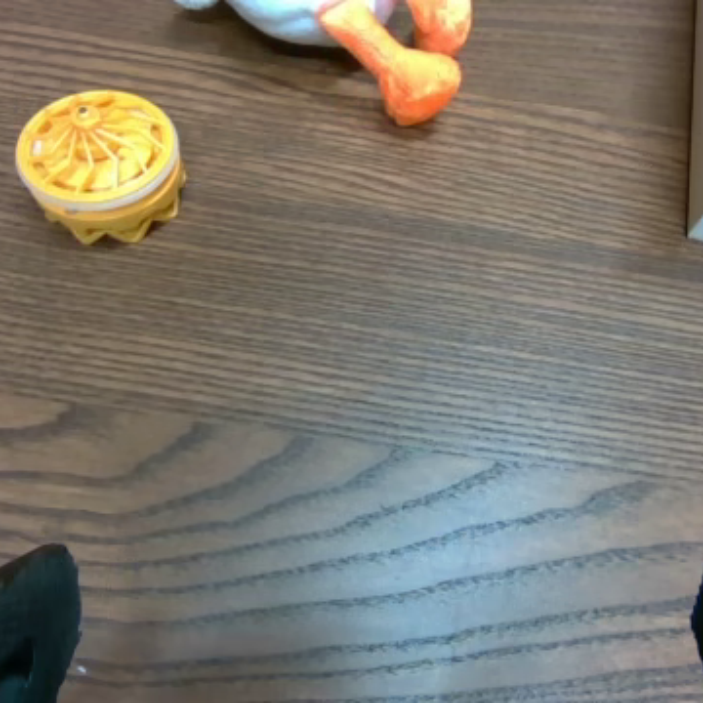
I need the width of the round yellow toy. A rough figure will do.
5 centimeters wide.
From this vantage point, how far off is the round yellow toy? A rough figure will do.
Depth: 20 centimeters.
